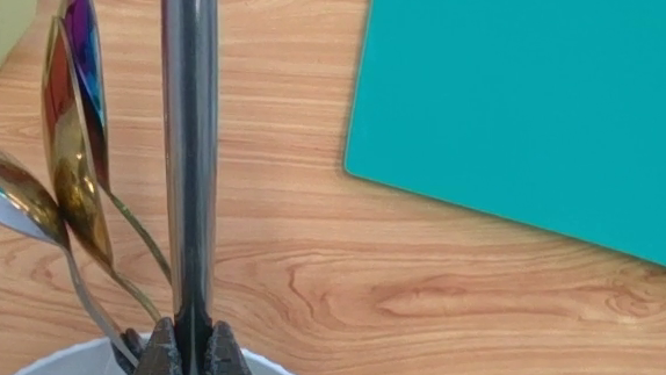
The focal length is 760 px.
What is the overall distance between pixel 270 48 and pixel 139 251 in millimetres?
139

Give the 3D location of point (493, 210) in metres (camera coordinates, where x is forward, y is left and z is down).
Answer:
(0.403, -0.079, 0.013)

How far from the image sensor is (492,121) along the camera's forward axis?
430 millimetres

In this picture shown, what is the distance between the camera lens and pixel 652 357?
1.326 feet

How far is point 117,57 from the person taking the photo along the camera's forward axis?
37.3 centimetres

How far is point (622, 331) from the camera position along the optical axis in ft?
1.330

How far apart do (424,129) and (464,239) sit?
0.062 metres

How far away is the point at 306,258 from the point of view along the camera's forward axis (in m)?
0.360

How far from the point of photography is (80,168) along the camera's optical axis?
0.164 meters

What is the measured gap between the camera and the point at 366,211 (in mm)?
383

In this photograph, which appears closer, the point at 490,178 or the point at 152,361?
the point at 152,361

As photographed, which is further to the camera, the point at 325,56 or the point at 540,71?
the point at 540,71

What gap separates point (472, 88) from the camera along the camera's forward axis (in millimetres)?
437

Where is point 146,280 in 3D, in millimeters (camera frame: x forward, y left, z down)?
(326, 83, 41)

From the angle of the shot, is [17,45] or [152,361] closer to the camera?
[152,361]

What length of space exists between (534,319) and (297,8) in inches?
8.10

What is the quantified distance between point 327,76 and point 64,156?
0.851 ft

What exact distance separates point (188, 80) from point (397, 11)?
355mm

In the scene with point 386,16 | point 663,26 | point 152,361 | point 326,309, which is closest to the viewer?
point 152,361

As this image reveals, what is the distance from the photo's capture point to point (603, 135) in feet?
1.489

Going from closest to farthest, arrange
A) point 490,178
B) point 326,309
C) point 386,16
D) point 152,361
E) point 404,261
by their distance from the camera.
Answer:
1. point 152,361
2. point 326,309
3. point 404,261
4. point 490,178
5. point 386,16

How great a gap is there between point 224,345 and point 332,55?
31.0cm

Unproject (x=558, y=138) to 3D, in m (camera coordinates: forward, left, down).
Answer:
(0.440, -0.119, -0.025)
